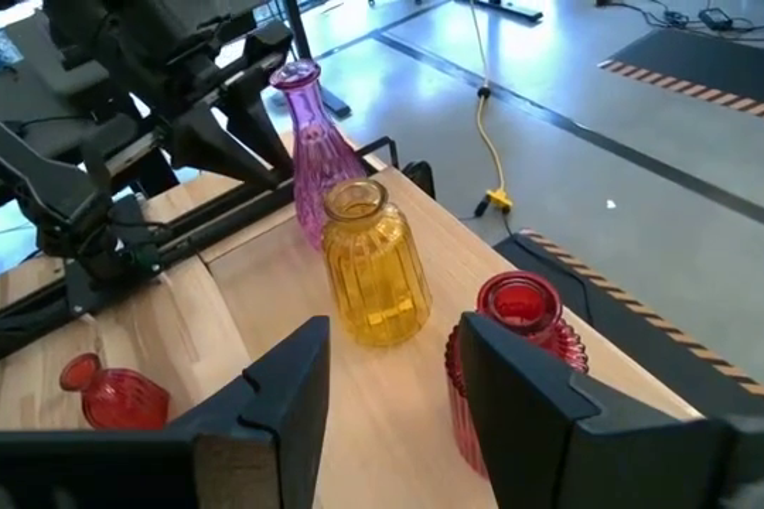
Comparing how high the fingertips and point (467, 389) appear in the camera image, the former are higher.
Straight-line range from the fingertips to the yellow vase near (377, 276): 16.2 centimetres.
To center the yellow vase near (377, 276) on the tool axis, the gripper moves 0.3 centimetres to the right and 5.2 centimetres down.
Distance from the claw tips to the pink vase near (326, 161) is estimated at 25.7 centimetres.
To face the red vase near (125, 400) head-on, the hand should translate 22.5 centimetres to the left and 22.3 centimetres down.
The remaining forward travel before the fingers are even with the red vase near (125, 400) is 25.6 centimetres.
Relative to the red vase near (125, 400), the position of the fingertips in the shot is higher.
